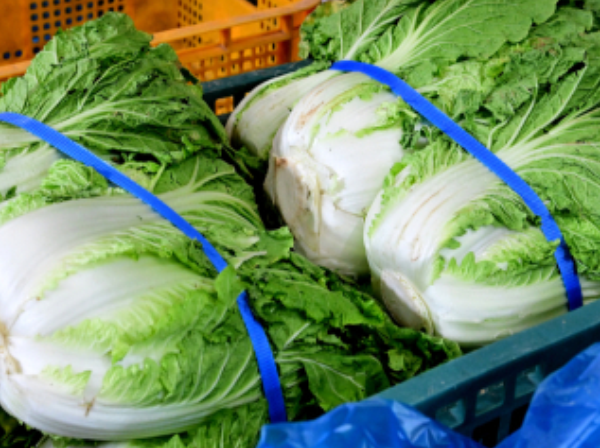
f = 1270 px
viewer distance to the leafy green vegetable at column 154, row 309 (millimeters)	820
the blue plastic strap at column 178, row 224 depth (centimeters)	90.4
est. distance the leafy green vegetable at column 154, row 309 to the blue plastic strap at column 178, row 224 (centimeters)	10.2
